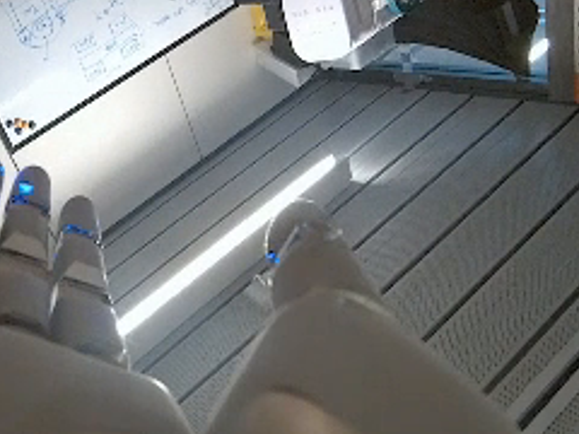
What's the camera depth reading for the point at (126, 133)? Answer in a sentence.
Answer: As far as I can tell, the point at (126, 133) is 2.43 meters from the camera.
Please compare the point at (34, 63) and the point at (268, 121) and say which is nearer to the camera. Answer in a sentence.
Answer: From the camera's viewpoint, the closer of the point at (34, 63) and the point at (268, 121) is the point at (34, 63).
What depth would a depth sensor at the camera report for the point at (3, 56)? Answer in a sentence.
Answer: Relative to the camera, the point at (3, 56) sits at a depth of 1.71 meters.
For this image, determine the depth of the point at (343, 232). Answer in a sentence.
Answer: The camera depth at the point at (343, 232) is 2.15 meters.
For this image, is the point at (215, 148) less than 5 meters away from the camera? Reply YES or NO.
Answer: YES
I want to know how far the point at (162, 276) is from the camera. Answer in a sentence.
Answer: The camera depth at the point at (162, 276) is 2.16 meters.
